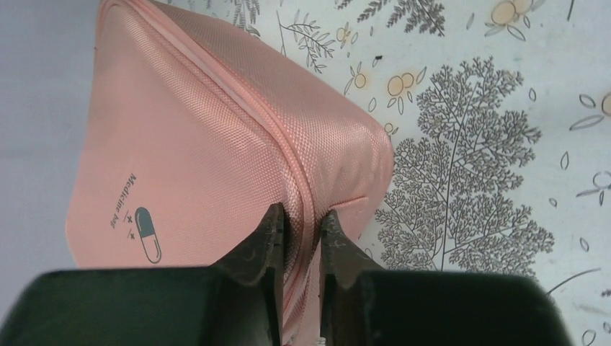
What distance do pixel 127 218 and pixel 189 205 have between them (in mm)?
69

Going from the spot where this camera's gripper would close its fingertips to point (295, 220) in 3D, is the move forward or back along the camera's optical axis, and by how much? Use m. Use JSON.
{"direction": "back", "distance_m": 0.025}

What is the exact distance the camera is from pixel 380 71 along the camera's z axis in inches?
7.33

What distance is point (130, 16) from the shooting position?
18.2 centimetres

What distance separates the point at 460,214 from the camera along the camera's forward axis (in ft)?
0.552

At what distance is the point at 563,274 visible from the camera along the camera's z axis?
5.62 inches

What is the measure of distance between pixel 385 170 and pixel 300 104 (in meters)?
0.068

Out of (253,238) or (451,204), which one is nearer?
(253,238)

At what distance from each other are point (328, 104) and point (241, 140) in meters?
0.047

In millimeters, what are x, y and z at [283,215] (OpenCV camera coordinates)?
(-10, 16, 128)

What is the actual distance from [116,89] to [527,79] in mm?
230

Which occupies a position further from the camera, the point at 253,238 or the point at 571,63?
the point at 571,63

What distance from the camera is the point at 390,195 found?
19.2 cm

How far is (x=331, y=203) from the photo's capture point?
0.135 m

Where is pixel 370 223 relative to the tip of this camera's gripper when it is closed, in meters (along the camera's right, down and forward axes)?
(0.044, 0.013, 0.055)

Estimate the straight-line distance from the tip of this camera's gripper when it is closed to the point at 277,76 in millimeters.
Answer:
71

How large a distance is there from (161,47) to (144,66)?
1.8cm

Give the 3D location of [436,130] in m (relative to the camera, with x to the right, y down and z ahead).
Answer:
(0.071, -0.025, 0.170)

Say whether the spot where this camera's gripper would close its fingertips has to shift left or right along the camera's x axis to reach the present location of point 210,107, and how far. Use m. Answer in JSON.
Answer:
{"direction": "left", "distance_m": 0.044}

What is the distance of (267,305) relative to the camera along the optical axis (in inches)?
2.53

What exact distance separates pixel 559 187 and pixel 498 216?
0.029m

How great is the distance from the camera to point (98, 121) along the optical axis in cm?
21.2

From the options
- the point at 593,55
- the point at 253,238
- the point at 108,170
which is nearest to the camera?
the point at 253,238

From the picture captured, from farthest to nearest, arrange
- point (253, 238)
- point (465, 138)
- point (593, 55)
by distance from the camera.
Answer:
point (465, 138) > point (593, 55) > point (253, 238)

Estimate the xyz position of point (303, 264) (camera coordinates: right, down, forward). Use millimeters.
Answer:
(-1, 36, 125)

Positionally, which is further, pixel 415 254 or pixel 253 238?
pixel 415 254

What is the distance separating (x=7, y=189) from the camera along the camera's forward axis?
33.1 centimetres
